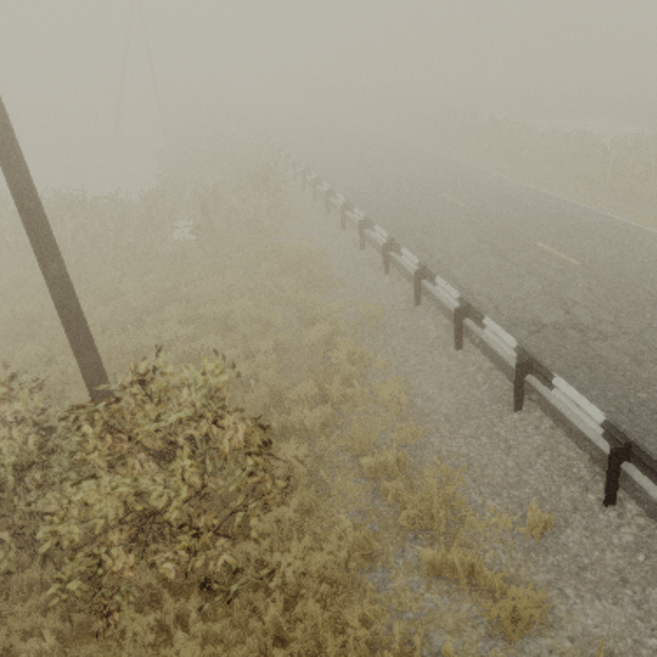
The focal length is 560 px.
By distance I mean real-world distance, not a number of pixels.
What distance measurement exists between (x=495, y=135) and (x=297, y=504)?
79.4ft

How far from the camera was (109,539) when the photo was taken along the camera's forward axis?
576 centimetres

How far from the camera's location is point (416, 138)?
32.3m

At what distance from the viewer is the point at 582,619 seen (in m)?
5.93

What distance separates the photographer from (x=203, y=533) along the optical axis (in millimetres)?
6841

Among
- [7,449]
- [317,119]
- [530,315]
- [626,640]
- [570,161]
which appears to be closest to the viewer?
[626,640]

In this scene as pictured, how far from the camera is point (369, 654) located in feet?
19.7

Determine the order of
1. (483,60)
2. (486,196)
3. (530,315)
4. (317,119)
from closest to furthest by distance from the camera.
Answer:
(530,315) < (486,196) < (317,119) < (483,60)

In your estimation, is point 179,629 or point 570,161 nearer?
point 179,629

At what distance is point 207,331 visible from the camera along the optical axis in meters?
11.2

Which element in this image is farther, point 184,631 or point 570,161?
point 570,161

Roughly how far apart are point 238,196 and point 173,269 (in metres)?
3.92

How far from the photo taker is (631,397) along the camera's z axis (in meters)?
8.53

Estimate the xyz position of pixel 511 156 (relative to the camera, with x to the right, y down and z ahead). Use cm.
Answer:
(894, -846, 2587)

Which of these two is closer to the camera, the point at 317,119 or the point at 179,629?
the point at 179,629

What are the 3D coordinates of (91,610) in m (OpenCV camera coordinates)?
(-2.58, 3.02, 6.87)

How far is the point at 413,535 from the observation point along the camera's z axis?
704 cm

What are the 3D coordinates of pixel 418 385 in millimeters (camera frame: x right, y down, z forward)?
(1560, 901, 9721)

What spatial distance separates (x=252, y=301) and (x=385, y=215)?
720 cm

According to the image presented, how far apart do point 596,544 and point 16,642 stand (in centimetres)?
616
